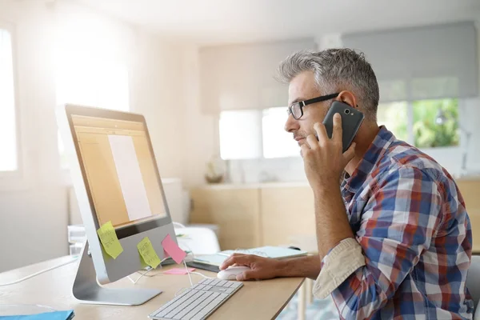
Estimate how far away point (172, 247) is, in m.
1.440
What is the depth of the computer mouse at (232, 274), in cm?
140.0
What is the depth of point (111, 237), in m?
1.159
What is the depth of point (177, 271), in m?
1.565
